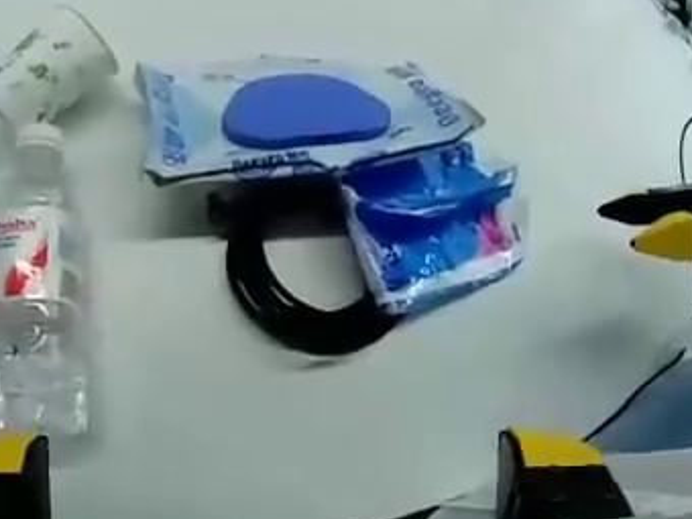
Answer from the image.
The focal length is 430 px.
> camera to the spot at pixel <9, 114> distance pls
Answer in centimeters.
18.9
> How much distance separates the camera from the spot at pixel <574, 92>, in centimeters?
43.0
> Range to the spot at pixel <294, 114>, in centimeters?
25.2
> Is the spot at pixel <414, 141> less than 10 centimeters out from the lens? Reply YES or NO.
NO.
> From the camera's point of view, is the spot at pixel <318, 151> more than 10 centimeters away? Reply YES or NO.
YES.
